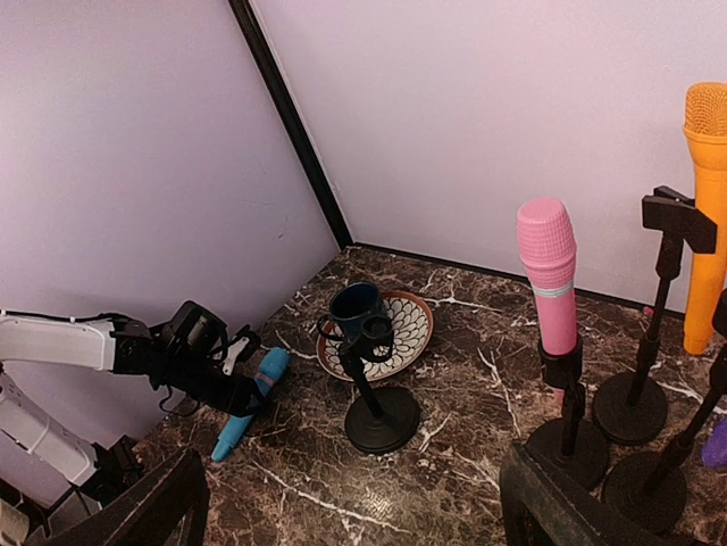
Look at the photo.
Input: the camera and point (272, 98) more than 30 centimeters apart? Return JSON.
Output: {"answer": true}
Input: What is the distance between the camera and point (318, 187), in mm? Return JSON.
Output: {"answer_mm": 933}
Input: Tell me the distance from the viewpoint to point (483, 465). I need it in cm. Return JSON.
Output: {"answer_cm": 43.5}
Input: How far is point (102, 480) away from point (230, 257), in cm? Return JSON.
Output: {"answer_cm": 52.1}
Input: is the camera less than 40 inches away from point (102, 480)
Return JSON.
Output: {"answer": true}
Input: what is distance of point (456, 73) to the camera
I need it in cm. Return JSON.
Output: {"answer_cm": 52.4}
